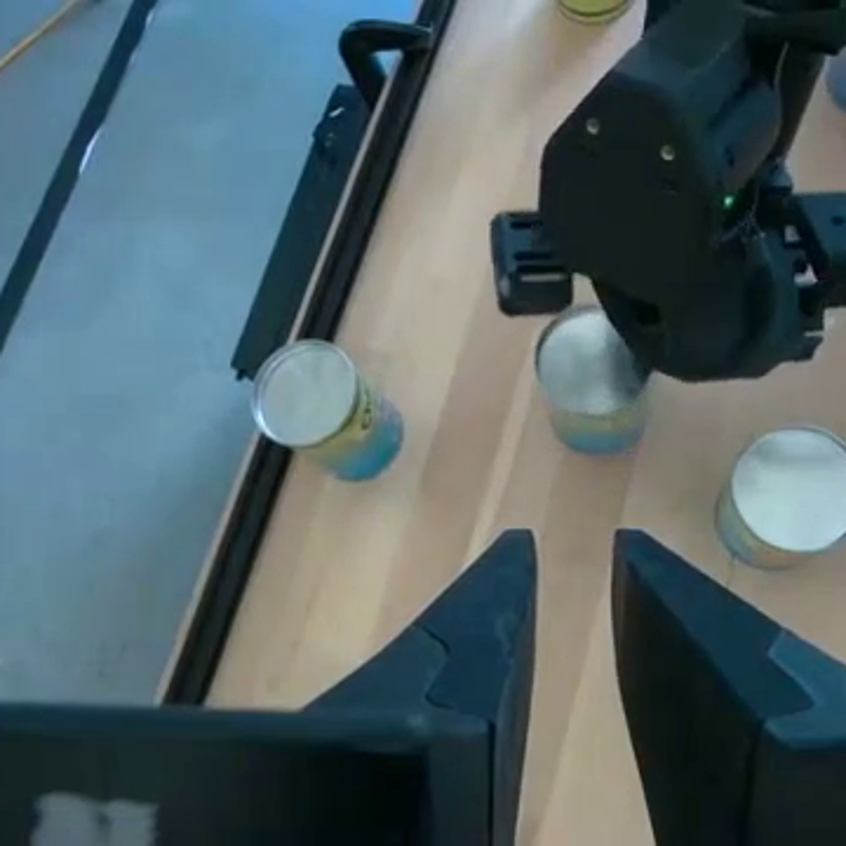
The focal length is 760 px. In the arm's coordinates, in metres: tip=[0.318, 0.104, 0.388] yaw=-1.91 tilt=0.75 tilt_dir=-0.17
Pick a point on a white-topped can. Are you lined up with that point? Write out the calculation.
White-topped can: at (793, 489)
Going straight down, the gripper lands at: (623, 699)
Gap right in the image: about 0.097 m
Gap up in the image: about 0.098 m
Image right, in the arm's axes = (cos(yaw), sin(yaw)) = (cos(-1.91), sin(-1.91)) = (-0.333, -0.943)
Image up, in the arm's axes = (-sin(yaw), cos(yaw)) = (0.943, -0.333)
Move = gap right * image right + gap up * image up = 0.097 * (-0.333, -0.943) + 0.098 * (0.943, -0.333) = (0.060, -0.124) m
Goal = tip + move = (0.318, 0.104) + (0.060, -0.124) = (0.378, -0.020) m
Distance to move = sqrt(0.060^2 + (-0.124)^2) = 0.138 m
Lined up (within 0.02 m)? 0.138 >= 0.02, so no
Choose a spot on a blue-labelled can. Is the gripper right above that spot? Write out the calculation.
Blue-labelled can: at (323, 414)
Going straight down, the gripper lands at: (623, 699)
Gap right in the image: about -0.165 m
Gap up in the image: about 0.158 m
Image right, in the arm's axes = (cos(yaw), sin(yaw)) = (cos(-1.91), sin(-1.91)) = (-0.333, -0.943)
Image up, in the arm's axes = (-sin(yaw), cos(yaw)) = (0.943, -0.333)
Move = gap right * image right + gap up * image up = -0.165 * (-0.333, -0.943) + 0.158 * (0.943, -0.333) = (0.204, 0.103) m
Goal = tip + move = (0.318, 0.104) + (0.204, 0.103) = (0.522, 0.207) m
Distance to move = sqrt(0.204^2 + 0.103^2) = 0.229 m
Lined up (within 0.02 m)? 0.229 >= 0.02, so no
